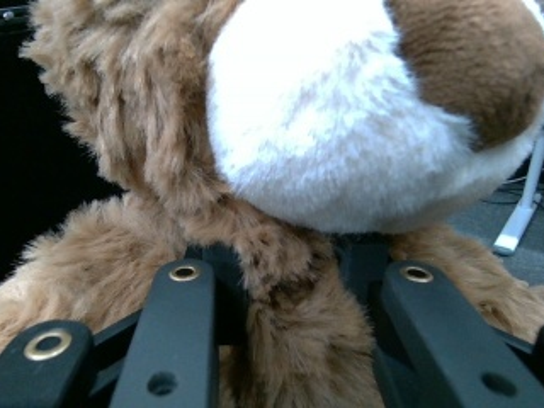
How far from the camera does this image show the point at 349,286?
8.3 centimetres

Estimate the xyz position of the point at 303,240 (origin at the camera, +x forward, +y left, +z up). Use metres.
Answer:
(0.085, -0.007, -0.008)

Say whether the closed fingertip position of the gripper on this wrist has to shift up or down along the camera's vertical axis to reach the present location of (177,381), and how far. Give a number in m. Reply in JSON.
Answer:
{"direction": "down", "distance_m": 0.019}

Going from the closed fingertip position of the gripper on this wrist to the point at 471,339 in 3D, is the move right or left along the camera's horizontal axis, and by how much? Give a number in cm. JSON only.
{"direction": "right", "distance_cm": 3.0}

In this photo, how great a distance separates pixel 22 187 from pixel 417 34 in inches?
47.45

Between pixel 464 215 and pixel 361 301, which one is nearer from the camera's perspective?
pixel 361 301

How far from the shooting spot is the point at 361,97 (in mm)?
67

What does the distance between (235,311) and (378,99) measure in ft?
0.173

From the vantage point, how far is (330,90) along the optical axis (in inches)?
2.65

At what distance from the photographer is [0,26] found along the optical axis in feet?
2.814

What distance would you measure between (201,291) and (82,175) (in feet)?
4.019

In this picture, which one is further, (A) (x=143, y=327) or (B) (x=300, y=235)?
(B) (x=300, y=235)

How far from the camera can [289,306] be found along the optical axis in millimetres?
82

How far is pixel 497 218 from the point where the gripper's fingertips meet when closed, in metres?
1.832

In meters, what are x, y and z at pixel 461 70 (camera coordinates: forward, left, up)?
(0.064, -0.032, 0.023)

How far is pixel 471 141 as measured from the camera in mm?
68

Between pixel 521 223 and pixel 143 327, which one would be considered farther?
pixel 521 223

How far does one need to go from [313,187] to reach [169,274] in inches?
1.38

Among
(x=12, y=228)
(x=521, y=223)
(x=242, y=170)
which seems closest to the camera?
(x=242, y=170)

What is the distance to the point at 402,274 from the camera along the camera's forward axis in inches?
3.02

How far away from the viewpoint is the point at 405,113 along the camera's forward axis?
0.067 m

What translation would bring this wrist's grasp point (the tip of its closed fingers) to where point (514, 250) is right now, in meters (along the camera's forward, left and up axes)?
(1.347, -0.919, -0.172)

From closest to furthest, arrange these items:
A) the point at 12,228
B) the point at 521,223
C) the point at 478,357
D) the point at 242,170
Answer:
the point at 478,357, the point at 242,170, the point at 12,228, the point at 521,223

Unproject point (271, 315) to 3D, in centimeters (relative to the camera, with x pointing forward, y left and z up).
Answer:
(8.1, 0.0, -2.4)

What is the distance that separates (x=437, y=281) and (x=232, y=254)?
0.043 metres

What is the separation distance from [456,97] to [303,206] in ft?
0.111

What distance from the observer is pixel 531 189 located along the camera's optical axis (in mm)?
1614
